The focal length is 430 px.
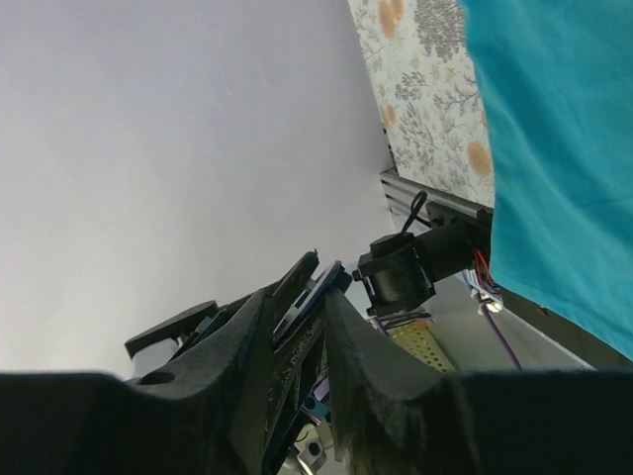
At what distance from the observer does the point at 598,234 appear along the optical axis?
318mm

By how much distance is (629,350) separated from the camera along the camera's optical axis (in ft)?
1.085

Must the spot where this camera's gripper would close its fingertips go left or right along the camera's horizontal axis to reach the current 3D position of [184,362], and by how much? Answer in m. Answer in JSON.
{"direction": "left", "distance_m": 0.020}

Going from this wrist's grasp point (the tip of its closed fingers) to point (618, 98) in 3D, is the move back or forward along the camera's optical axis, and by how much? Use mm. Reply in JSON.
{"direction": "forward", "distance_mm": 117}

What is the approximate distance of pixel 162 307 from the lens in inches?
32.08

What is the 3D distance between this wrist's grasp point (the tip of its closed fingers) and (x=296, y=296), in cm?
1.6

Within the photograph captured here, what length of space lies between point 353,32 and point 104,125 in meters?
0.454

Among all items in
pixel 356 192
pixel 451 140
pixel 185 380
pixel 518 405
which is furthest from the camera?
pixel 356 192

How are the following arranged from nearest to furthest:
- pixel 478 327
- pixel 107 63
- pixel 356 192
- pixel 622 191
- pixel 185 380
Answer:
pixel 185 380 → pixel 622 191 → pixel 478 327 → pixel 107 63 → pixel 356 192

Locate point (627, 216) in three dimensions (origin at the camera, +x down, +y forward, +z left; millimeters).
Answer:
(-14, 292, -209)

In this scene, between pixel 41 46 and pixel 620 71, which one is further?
pixel 41 46

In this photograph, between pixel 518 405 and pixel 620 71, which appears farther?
pixel 620 71

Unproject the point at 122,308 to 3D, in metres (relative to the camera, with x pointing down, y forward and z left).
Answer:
(0.135, 0.799, 0.371)

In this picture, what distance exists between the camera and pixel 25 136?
0.683 meters

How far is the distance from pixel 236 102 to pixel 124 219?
0.289 metres

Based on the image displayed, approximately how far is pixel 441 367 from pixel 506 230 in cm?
48.7

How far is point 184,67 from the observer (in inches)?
27.76

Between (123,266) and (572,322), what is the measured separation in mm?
704

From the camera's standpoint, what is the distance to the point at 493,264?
456 millimetres

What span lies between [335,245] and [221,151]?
284 mm

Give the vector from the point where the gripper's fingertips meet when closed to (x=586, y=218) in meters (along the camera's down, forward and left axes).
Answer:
(-0.034, 0.173, -0.206)

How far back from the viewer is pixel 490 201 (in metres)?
0.468

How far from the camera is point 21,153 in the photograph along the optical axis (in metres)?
0.690

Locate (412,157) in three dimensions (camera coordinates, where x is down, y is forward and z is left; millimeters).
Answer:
(-116, 633, -141)

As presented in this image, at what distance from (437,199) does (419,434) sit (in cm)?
58.7

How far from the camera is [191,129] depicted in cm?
73.4
